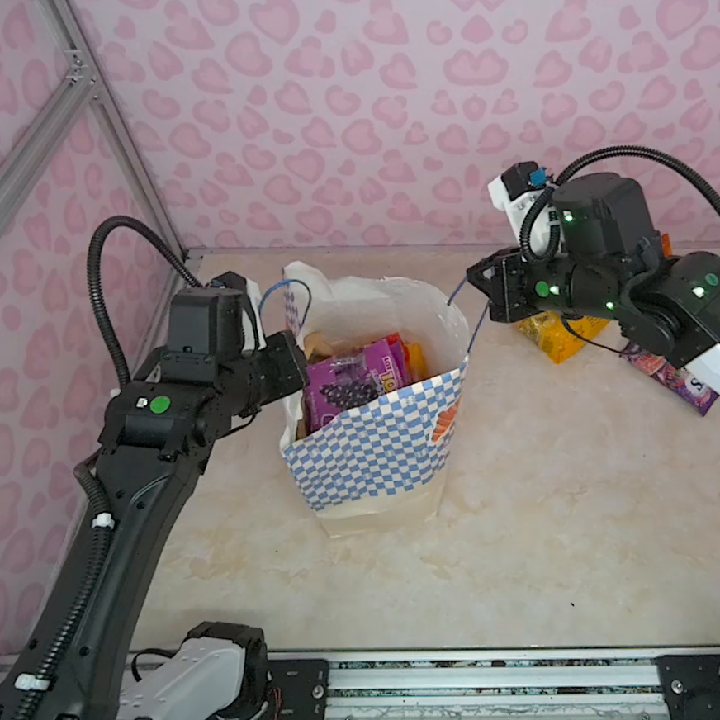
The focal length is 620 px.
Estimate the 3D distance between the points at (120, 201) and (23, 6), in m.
0.33
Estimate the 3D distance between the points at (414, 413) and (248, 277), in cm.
24.2
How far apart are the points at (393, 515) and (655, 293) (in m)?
0.50
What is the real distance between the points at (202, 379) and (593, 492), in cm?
61.4
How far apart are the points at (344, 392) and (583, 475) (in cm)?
39.1
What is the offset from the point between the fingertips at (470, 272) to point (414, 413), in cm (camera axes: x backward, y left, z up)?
-3.3, 6.2, -16.2
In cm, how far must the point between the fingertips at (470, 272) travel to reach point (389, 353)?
18.1
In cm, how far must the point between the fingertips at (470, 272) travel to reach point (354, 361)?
23.3
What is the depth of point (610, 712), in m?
0.73
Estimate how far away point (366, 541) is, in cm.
86.9
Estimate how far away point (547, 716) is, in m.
0.74
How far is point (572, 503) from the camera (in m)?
0.90
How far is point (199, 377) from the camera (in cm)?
53.9
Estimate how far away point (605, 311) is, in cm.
52.8
